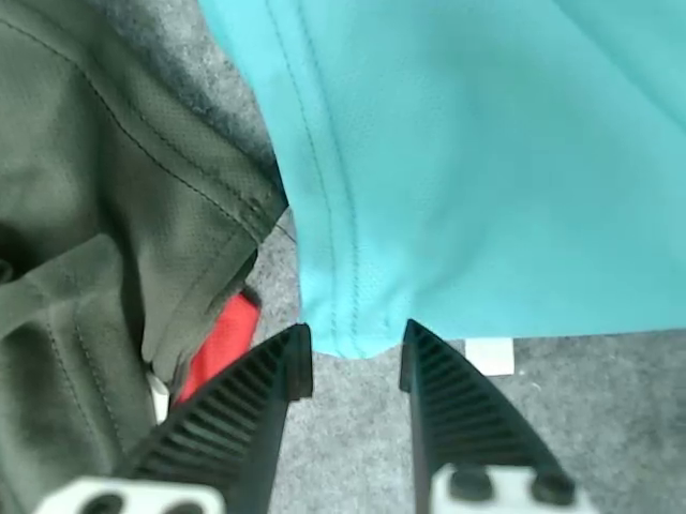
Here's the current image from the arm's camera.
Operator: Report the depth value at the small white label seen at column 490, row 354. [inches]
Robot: 6 inches
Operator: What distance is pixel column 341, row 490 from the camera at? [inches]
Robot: 7 inches
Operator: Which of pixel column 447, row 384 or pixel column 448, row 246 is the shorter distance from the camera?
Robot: pixel column 447, row 384
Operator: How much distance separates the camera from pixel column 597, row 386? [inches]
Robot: 7 inches
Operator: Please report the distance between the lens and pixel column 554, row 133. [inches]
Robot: 5 inches
